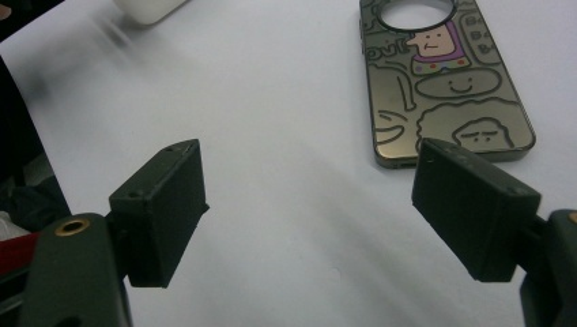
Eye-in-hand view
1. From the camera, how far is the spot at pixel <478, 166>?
The spot at pixel <478, 166> has a depth from the camera of 8.2 cm.
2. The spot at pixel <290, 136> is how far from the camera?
Along the camera's viewing axis, the spot at pixel <290, 136> is 19.5 cm out.
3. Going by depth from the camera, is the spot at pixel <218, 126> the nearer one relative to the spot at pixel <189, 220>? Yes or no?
no
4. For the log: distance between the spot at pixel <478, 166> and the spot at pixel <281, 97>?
The distance from the spot at pixel <478, 166> to the spot at pixel <281, 97> is 15.6 cm.
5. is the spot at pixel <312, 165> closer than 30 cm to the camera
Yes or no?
yes
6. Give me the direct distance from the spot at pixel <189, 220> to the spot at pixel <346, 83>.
The direct distance between the spot at pixel <189, 220> and the spot at pixel <346, 83> works out to 15.4 cm.
